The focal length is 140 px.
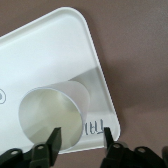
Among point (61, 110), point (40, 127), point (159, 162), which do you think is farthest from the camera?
point (61, 110)

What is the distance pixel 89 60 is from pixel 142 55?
0.08m

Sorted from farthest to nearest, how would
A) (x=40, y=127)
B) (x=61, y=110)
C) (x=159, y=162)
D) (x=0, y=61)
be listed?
(x=0, y=61)
(x=61, y=110)
(x=40, y=127)
(x=159, y=162)

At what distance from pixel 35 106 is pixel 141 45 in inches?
6.54

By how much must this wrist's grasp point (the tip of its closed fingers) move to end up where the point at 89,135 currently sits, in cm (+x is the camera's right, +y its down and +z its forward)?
(1.2, 2.9, 6.9)

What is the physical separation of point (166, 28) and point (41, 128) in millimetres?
210

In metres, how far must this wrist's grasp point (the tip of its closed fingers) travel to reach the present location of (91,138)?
0.08

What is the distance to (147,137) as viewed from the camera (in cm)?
21.0

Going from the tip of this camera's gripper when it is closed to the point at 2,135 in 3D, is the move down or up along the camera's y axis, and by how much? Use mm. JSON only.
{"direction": "down", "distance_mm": 46}

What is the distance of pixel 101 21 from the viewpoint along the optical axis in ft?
0.62

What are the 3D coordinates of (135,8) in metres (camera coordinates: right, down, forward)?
(0.068, -0.100, 0.175)

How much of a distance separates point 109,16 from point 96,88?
0.342 feet

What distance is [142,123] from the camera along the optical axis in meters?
0.21

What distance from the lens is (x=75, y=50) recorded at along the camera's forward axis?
0.20 meters

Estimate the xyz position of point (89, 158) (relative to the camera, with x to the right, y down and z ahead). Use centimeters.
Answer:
(1.0, 13.8, 24.7)

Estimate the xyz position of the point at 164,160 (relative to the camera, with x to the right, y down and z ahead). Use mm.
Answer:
(55, 52, 88)

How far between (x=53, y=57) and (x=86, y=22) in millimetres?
74

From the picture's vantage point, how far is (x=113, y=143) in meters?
0.12

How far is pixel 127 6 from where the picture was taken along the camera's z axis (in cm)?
17.7

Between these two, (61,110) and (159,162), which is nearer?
(159,162)

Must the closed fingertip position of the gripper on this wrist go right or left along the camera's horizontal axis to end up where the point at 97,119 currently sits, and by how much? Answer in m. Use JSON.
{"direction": "right", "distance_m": 0.025}

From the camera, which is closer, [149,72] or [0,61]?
[149,72]

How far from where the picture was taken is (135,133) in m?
0.21

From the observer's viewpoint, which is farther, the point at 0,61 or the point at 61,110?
the point at 0,61

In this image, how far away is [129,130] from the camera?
0.707 ft

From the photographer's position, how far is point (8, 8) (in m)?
0.22

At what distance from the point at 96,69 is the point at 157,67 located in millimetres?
87
